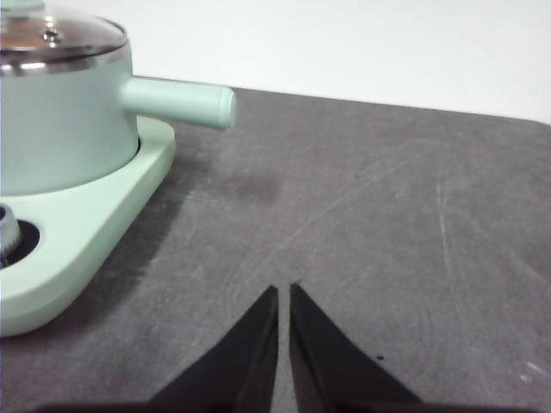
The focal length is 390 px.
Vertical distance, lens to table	0.21 meters
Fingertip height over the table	0.12 meters
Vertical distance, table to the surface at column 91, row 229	0.06 meters
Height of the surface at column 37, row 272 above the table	0.06 meters
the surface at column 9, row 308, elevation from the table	0.05 meters
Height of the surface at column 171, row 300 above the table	0.00 meters
